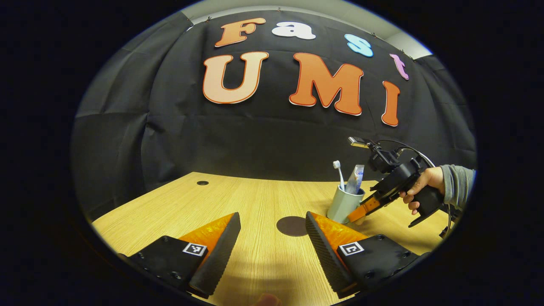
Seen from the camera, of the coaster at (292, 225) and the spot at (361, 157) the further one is the spot at (361, 157).
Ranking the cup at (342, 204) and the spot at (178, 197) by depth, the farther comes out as the spot at (178, 197).
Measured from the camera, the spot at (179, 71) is 0.431 m away.
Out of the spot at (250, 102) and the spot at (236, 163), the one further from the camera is the spot at (236, 163).
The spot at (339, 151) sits 0.645 m from the camera.
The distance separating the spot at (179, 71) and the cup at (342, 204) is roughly 0.931 m.
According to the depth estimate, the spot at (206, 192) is 0.483 m from the camera.
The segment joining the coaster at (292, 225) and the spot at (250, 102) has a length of 0.561 m.
